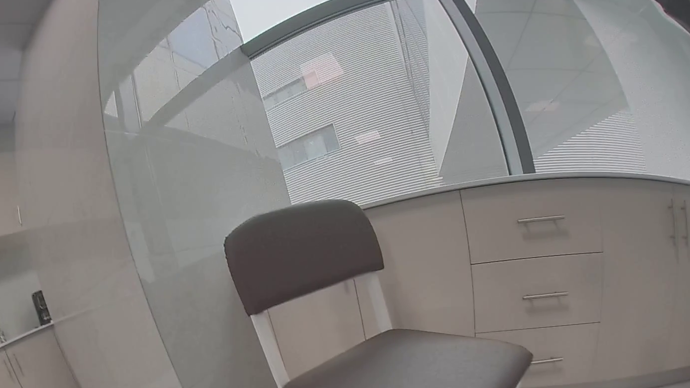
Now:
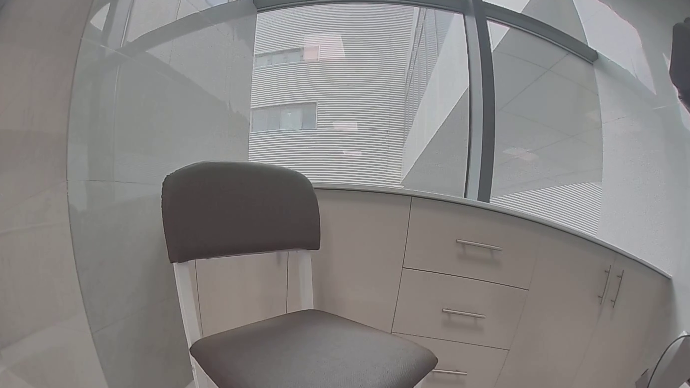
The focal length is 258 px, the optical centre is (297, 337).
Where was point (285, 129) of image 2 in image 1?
[313, 158]
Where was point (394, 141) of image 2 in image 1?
[418, 136]
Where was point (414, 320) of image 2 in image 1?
[495, 315]
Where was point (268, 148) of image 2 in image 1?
[304, 181]
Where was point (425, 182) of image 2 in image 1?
[464, 168]
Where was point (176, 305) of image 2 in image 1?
[257, 350]
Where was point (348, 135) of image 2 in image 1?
[376, 146]
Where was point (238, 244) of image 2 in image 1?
[307, 284]
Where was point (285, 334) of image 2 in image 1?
[371, 361]
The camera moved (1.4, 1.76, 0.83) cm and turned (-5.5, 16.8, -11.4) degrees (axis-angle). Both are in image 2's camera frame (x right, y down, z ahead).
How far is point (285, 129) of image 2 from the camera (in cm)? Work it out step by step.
Match in image 1: (313, 158)
Lens distortion: too large to triangulate
Depth by eye: about 114.7 cm
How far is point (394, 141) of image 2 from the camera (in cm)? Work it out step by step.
Match in image 1: (418, 136)
Lens distortion: too large to triangulate
Depth by eye: about 105.3 cm
